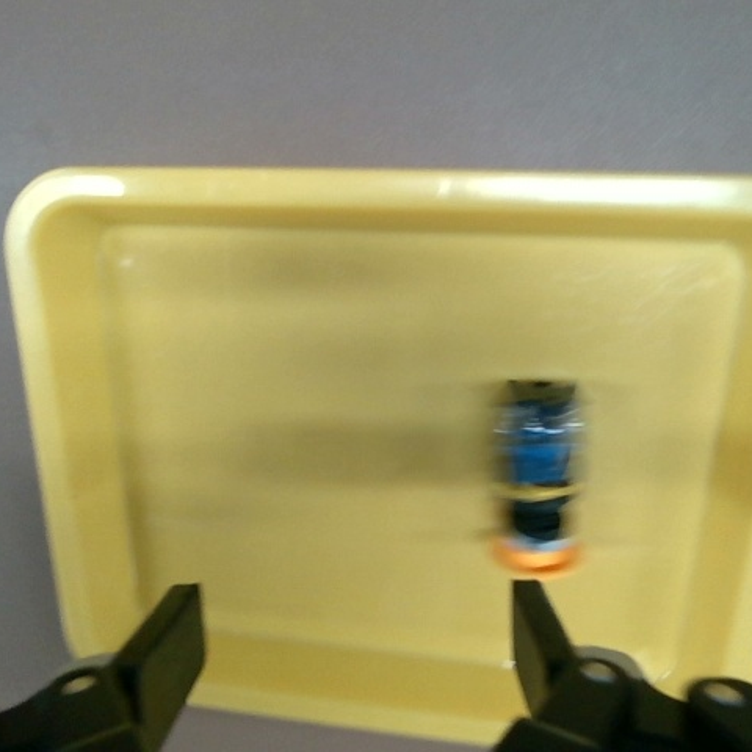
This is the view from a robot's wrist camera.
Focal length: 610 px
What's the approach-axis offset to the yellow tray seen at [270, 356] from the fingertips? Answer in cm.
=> Around 12.5 cm.
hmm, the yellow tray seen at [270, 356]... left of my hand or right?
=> Left.
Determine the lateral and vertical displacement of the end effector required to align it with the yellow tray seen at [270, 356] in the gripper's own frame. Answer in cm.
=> 4.7 cm to the left; 5.6 cm up.
